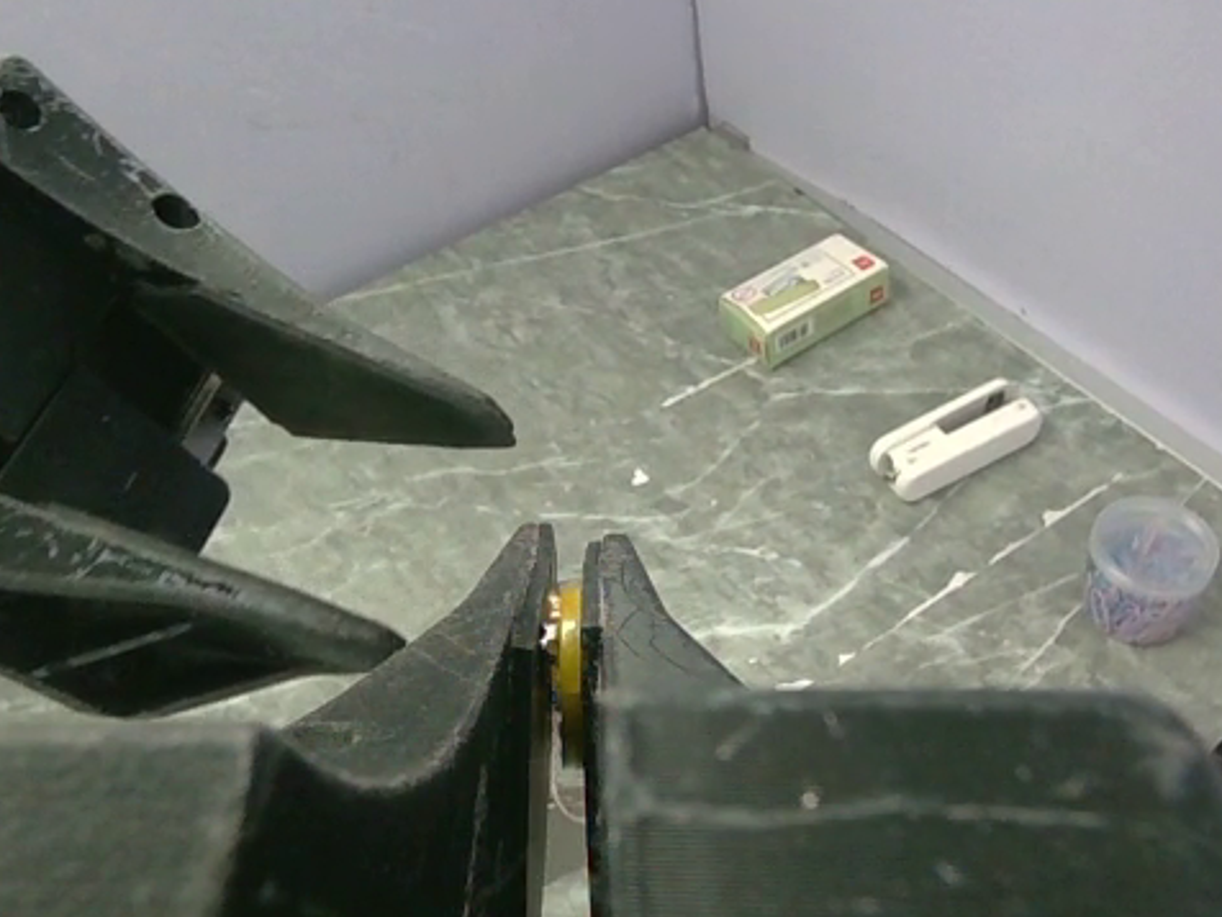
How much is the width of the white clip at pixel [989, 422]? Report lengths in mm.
44 millimeters
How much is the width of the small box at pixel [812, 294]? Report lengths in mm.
61 millimeters
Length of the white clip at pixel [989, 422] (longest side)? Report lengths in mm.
103 millimeters
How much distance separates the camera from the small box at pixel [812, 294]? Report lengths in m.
0.705 meters
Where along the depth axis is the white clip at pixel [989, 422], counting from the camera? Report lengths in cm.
61.5 centimeters
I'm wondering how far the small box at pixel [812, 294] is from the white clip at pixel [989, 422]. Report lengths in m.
0.156 meters
